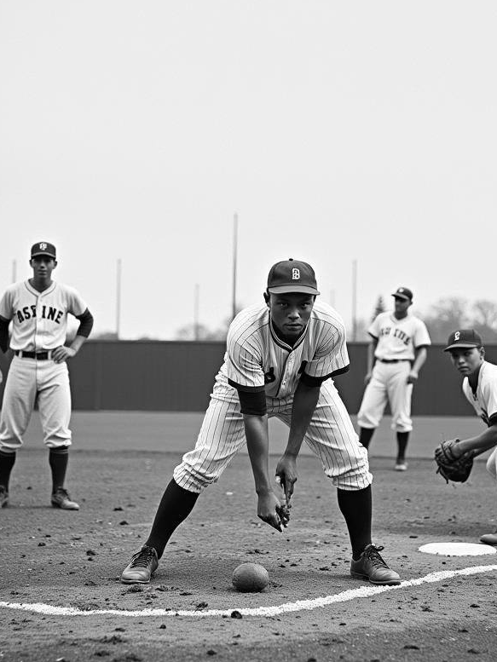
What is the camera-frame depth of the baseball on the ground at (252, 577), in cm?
535.5
